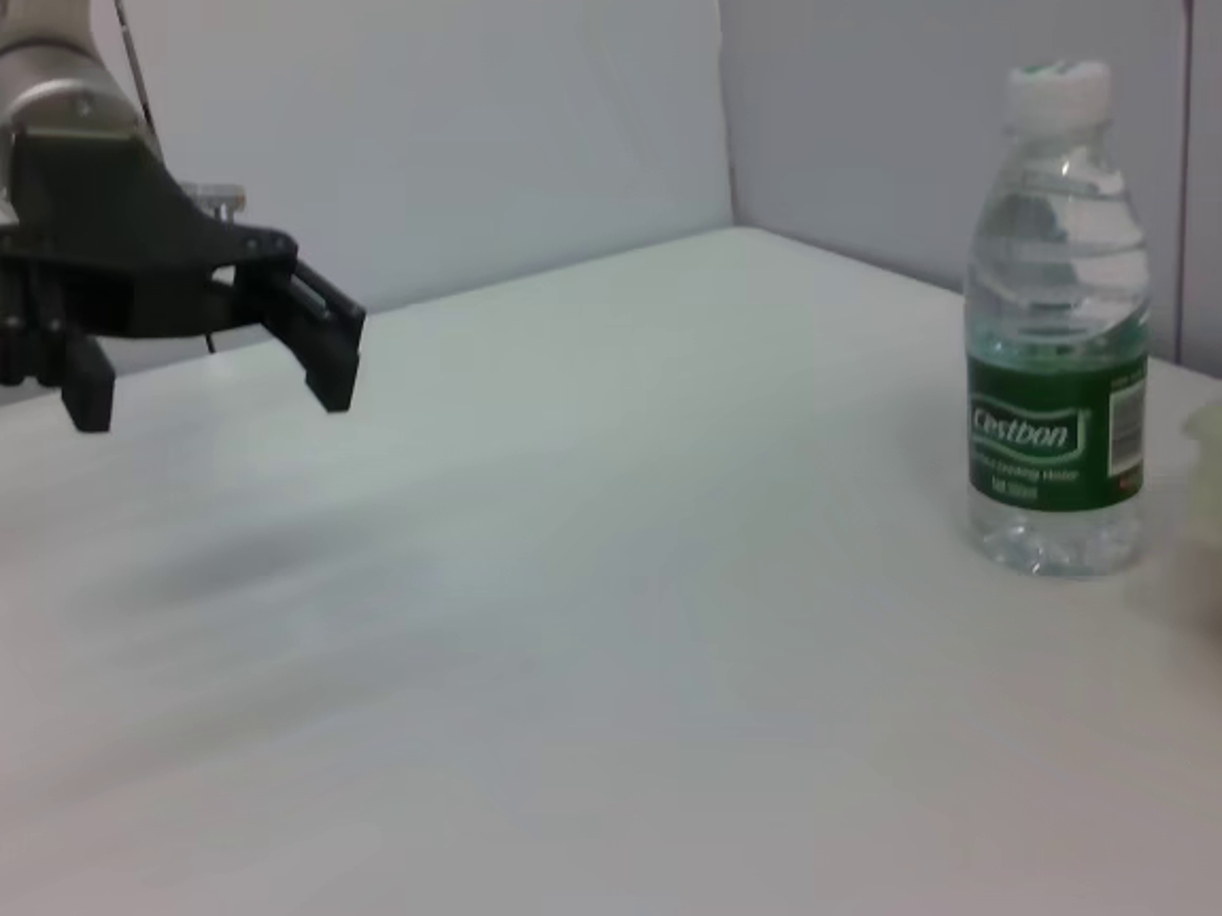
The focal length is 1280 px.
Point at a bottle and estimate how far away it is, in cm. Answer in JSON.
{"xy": [1059, 298], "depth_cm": 42.6}
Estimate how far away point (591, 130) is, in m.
0.92
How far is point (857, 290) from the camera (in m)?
0.80
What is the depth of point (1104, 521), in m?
0.45
